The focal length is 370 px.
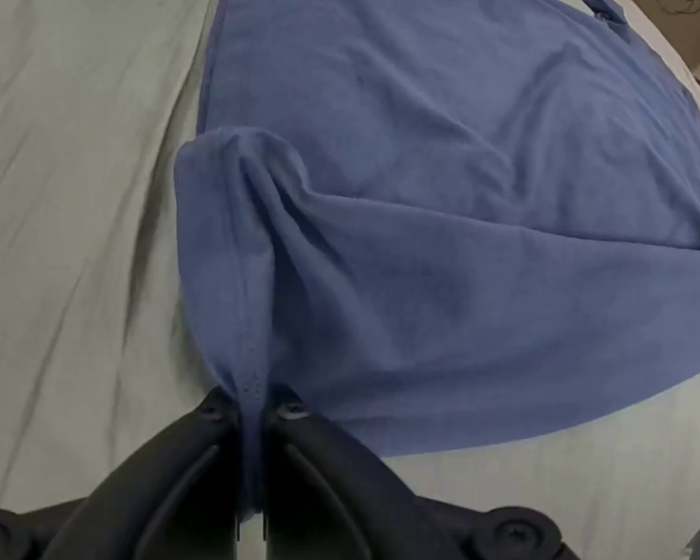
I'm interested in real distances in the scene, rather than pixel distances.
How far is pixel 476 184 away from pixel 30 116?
236mm

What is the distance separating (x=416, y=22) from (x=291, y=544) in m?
0.270

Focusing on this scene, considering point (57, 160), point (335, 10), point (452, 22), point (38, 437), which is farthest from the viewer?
point (452, 22)

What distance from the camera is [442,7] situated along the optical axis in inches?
8.63

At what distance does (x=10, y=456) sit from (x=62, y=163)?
0.134 metres

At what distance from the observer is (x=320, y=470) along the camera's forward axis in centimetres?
7.2

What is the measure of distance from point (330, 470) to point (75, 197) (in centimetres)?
14.7

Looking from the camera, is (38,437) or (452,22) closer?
(38,437)

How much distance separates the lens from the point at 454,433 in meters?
0.152

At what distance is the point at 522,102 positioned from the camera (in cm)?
21.2

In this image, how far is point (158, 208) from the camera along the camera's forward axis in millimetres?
135

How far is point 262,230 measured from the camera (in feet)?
0.431

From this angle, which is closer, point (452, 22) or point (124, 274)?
point (124, 274)

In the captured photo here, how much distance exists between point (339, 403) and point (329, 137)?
0.380 feet

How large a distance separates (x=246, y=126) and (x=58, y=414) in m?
0.144

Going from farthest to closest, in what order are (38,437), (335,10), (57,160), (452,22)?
1. (452,22)
2. (335,10)
3. (57,160)
4. (38,437)

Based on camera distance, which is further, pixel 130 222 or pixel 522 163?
pixel 522 163

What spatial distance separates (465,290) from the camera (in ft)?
0.518

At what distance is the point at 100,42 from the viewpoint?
0.493ft

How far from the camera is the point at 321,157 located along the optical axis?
0.523 feet

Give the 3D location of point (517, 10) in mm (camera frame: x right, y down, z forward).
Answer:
(161, -216, 246)

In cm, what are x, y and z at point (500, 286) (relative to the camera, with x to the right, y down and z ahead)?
(6.9, 0.4, 16.4)

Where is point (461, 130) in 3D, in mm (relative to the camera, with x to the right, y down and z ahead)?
(63, -76, 185)
